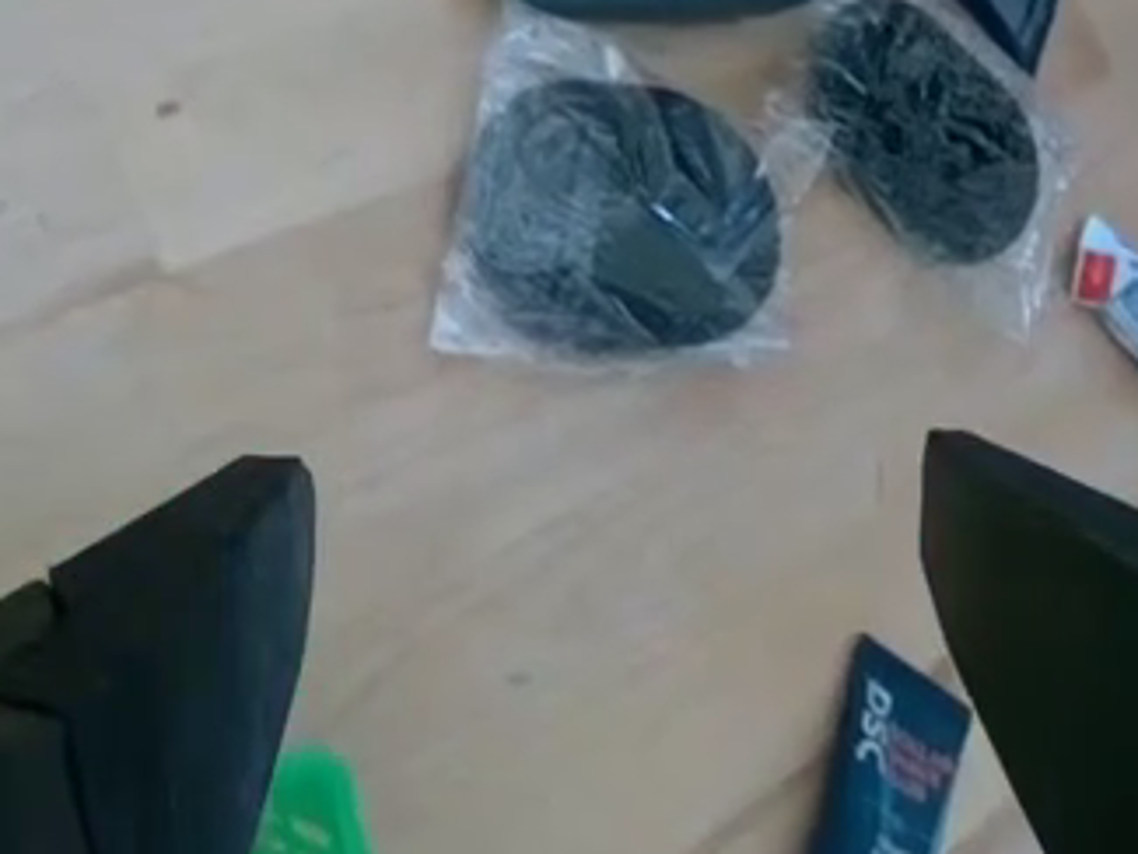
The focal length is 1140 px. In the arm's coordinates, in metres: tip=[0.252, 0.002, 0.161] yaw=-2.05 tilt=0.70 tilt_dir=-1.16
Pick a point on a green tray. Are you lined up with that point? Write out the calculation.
Green tray: at (323, 785)
Going straight down, the gripper lands at: (203, 475)
Offset right in the image ≈ 0.009 m
Offset up in the image ≈ -0.055 m
Image right, in the arm's axes = (cos(yaw), sin(yaw)) = (cos(-2.05), sin(-2.05)) = (-0.461, -0.887)
Image up, in the arm's axes = (-sin(yaw), cos(yaw)) = (0.887, -0.461)
Move = offset right · image right + offset up · image up = 0.009 · (-0.461, -0.887) + (-0.055) · (0.887, -0.461) = (-0.053, 0.017) m
Goal = tip + move = (0.252, 0.002) + (-0.053, 0.017) = (0.199, 0.019) m
Length of the move = √((-0.053)² + 0.017²) = 0.056 m
Lined up (within 0.02 m)? 0.056 ≥ 0.02, so no
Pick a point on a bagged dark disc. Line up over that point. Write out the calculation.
Bagged dark disc: at (618, 215)
Going straight down, the gripper lands at: (203, 475)
Offset right in the image ≈ 0.102 m
Offset up in the image ≈ 0.068 m
Image right, in the arm's axes = (cos(yaw), sin(yaw)) = (cos(-2.05), sin(-2.05)) = (-0.461, -0.887)
Image up, in the arm's axes = (-sin(yaw), cos(yaw)) = (0.887, -0.461)
Move = offset right · image right + offset up · image up = 0.102 · (-0.461, -0.887) + 0.068 · (0.887, -0.461) = (0.013, -0.122) m
Goal = tip + move = (0.252, 0.002) + (0.013, -0.122) = (0.265, -0.120) m
Length of the move = √(0.013² + (-0.122)²) = 0.123 m
Lined up to begin with (within 0.02 m)? 0.123 ≥ 0.02, so no
